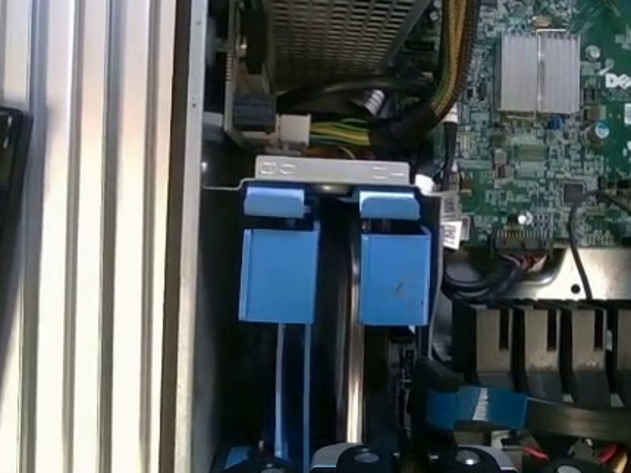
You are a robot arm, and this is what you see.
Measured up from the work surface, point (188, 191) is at 17.0 cm.
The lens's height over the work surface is 31.9 cm.
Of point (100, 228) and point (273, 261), point (273, 261) is higher.
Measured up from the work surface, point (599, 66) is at 1.6 cm.
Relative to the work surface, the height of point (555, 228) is 1.8 cm.
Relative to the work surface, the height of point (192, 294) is 17.1 cm.
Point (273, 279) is 15.7 cm above the work surface.
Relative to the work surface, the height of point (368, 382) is 14.7 cm.
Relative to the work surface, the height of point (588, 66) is 1.6 cm.
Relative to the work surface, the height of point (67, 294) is 0.0 cm.
